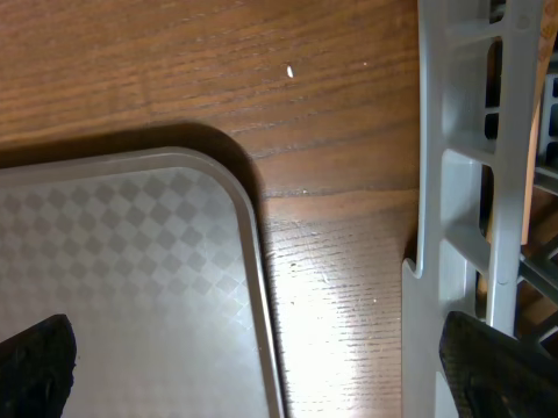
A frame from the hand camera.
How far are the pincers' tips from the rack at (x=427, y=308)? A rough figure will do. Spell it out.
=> Fourteen centimetres.
